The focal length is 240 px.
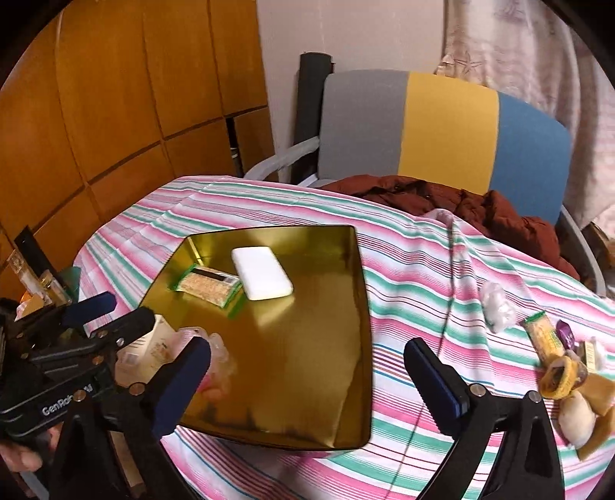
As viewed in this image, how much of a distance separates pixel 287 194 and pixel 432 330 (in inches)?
16.54

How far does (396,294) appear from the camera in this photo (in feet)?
0.978

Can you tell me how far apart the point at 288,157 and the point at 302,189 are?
1.250 feet

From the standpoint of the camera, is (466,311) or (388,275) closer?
(466,311)

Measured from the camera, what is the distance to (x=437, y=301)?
0.906 ft

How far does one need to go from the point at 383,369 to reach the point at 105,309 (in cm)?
27.4

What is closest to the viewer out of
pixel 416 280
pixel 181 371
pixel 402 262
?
pixel 181 371

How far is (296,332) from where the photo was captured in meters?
0.269

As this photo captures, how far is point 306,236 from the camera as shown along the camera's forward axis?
13.61 inches

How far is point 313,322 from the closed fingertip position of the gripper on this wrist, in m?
0.149

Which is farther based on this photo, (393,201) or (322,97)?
(322,97)

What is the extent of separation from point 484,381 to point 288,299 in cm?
26.5

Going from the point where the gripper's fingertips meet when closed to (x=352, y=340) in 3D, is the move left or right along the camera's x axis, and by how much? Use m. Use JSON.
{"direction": "right", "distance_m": 0.051}

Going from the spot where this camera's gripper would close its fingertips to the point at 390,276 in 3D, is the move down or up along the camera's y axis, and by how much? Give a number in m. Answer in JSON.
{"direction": "up", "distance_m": 0.026}

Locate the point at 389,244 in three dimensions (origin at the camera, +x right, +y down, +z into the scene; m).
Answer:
(0.137, -0.041, 0.371)

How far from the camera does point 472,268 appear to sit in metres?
0.293

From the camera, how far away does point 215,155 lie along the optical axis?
1.051 meters

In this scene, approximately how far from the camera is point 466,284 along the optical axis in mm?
278

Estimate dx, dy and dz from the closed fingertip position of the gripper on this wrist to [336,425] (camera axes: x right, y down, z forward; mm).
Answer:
(28, 111, 57)

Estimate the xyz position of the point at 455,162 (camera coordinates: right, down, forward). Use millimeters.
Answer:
(562, -403, 693)

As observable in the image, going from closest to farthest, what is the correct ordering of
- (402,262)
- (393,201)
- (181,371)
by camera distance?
(181,371) < (402,262) < (393,201)

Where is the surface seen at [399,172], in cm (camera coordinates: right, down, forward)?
(37.5, -38.8, 84.5)

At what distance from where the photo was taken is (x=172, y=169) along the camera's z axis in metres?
0.863

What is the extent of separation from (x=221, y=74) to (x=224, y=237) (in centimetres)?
110.7

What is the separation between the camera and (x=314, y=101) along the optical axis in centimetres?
93.6

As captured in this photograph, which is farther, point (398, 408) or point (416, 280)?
point (416, 280)

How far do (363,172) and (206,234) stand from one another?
2.597 feet
